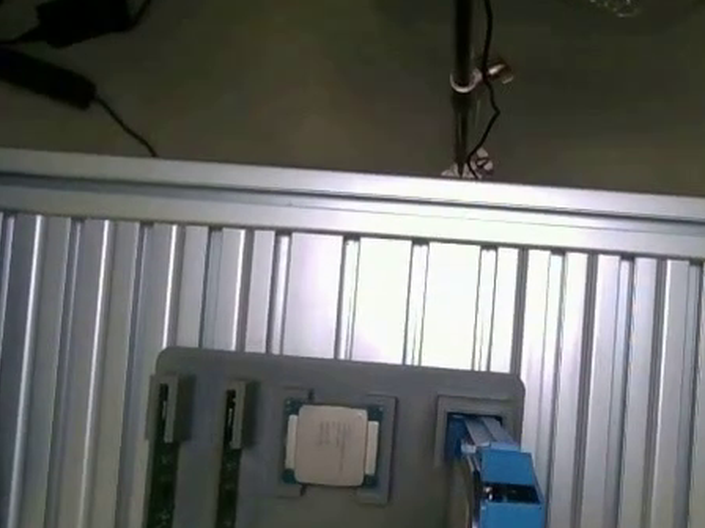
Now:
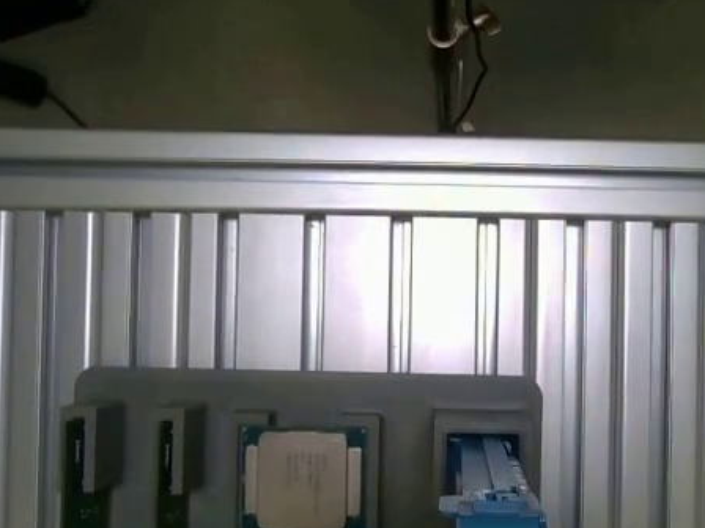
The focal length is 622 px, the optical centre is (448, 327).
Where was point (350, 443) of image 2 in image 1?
[370, 418]
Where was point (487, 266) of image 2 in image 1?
[486, 284]
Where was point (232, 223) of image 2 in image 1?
[285, 239]
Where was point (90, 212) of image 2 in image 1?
[174, 225]
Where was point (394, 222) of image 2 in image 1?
[414, 245]
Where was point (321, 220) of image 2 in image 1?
[356, 241]
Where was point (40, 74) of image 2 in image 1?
[90, 80]
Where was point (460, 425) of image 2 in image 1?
[459, 407]
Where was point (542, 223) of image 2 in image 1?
[532, 253]
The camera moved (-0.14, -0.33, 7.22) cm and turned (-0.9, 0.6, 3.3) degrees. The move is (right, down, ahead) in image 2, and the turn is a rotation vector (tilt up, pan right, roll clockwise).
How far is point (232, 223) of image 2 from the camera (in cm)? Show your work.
In image 1: (285, 239)
Lens distortion: small
Without the rotation = (285, 239) rotated by (0.9, -0.6, -3.3) degrees = (273, 239)
Shift in x = 273 - 232 = 41 px
Pixels from centre = 273 - 448 = -175 px
Depth = (focal length · move right - pixels from centre · move ahead) / shift = (622 · (-0.14) - (-175) · 7.22) / 41 = (-87.08 - (-1263.5)) / 41 = 1176.42 / 41 = 28.7 cm
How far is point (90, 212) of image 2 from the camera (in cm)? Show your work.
In image 1: (174, 225)
Lens distortion: small
Without the rotation = (174, 225) rotated by (0.9, -0.6, -3.3) degrees = (160, 231)
Shift in x = 160 - 90 = 70 px
Pixels from centre = 160 - 448 = -288 px
Depth = (focal length · move right - pixels from centre · move ahead) / shift = (622 · (-0.14) - (-288) · 7.22) / 70 = (-87.08 - (-2079.36)) / 70 = 1992.28 / 70 = 28.5 cm
